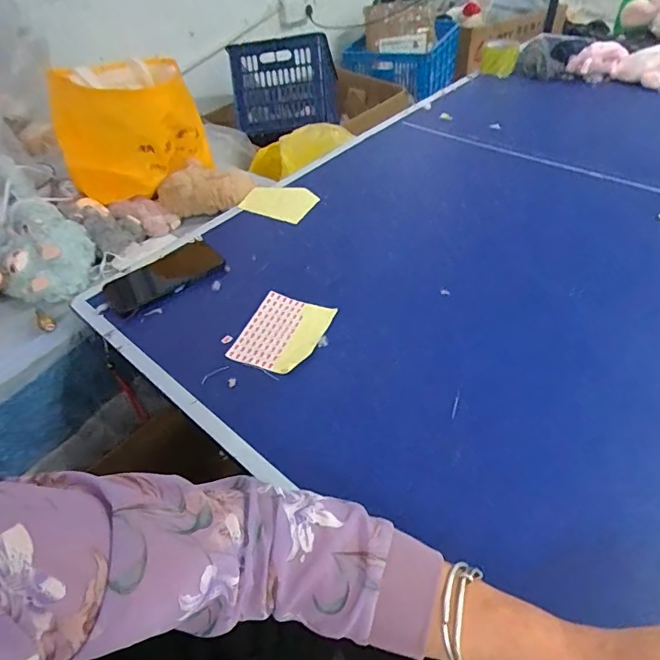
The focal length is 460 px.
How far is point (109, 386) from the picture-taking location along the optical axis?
0.71 m

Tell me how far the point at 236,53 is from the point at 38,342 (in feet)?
3.88

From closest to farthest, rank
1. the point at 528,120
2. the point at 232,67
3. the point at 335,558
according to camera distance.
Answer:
the point at 335,558
the point at 528,120
the point at 232,67

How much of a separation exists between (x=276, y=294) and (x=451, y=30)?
83.50 inches

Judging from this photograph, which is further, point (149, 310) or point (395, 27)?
point (395, 27)

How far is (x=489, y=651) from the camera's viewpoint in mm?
298

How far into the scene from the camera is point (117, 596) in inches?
9.51

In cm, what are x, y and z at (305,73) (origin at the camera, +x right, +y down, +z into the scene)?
(-8.1, -84.9, 152.4)

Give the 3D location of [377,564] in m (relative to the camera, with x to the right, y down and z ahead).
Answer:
(0.033, 0.164, 0.321)

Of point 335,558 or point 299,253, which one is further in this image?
point 299,253

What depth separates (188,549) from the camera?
0.912 feet

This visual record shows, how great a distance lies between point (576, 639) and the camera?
0.931 feet

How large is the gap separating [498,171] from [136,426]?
74.3 cm

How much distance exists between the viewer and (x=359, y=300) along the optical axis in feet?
2.00

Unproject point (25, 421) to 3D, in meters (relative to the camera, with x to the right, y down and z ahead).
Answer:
(-0.415, 0.124, 0.626)

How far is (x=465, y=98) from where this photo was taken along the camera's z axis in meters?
1.07

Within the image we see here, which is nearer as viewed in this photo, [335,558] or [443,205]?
[335,558]

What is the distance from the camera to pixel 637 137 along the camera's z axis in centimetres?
97.5

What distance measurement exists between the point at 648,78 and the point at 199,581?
1.29m

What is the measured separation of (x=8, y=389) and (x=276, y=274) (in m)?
0.37

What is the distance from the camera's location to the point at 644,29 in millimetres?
1161

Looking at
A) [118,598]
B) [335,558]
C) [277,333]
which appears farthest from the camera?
[277,333]

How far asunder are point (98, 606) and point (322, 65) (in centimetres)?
163.3
